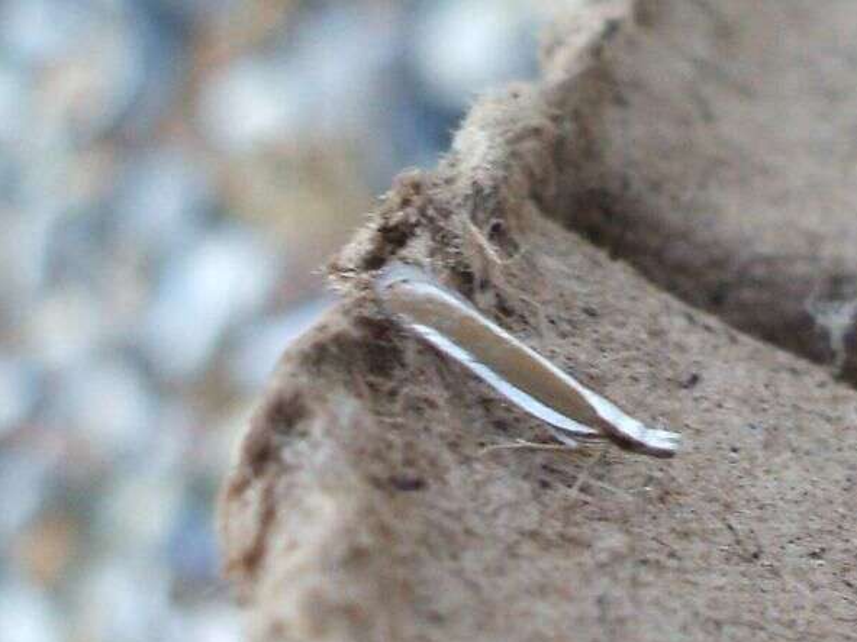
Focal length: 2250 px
Please report the distance between the lens and the pebble at [205, 300]. (in millimetres) Leave out the unit.
202
